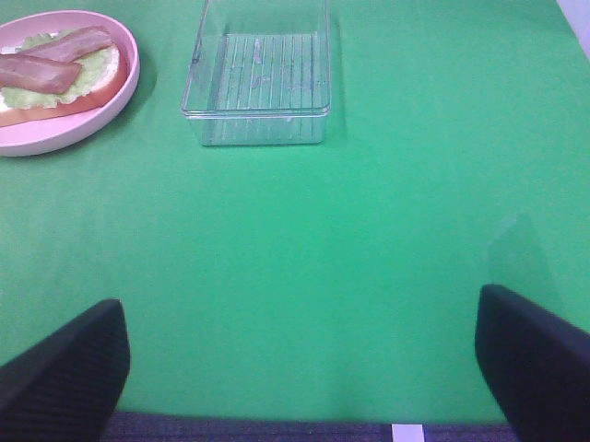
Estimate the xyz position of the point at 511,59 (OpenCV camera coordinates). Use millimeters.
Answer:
(225, -152, 485)

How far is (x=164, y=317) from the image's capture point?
343 mm

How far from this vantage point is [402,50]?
0.502 m

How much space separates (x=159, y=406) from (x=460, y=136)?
33.5 centimetres

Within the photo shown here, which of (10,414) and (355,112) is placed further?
(355,112)

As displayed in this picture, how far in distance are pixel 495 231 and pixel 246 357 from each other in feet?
0.713

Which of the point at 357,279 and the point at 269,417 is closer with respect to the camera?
the point at 269,417

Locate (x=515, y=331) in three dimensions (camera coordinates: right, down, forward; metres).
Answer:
(0.048, 0.028, 0.101)

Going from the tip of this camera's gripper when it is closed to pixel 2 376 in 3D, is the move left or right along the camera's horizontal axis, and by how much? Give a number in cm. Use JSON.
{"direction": "left", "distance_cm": 5.2}

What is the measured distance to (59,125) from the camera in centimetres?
45.5

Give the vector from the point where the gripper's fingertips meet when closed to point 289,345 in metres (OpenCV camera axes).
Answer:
(-0.004, 0.069, 0.206)

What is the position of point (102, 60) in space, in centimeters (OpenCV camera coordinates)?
(-19.5, -14.7, 47.3)

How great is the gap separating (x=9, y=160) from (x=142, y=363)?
24.8 centimetres

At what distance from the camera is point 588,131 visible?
0.425 metres

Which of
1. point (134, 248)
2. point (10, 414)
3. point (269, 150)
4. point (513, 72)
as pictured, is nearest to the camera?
point (10, 414)

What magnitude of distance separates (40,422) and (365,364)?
0.263 meters

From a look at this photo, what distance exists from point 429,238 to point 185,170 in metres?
0.221

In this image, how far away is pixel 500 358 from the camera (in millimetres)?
109

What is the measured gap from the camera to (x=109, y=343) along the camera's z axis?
0.108 meters

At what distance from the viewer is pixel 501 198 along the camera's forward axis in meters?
0.388

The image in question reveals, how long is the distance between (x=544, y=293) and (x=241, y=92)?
0.328 metres

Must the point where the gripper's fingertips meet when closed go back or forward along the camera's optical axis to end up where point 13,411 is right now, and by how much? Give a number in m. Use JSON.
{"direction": "back", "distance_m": 0.047}

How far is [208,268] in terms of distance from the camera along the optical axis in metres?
0.363

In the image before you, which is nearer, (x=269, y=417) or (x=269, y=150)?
(x=269, y=417)

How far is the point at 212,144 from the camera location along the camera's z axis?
0.434 metres

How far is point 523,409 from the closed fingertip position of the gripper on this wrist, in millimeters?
55

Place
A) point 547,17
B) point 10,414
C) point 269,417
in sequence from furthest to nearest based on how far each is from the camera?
point 547,17
point 269,417
point 10,414
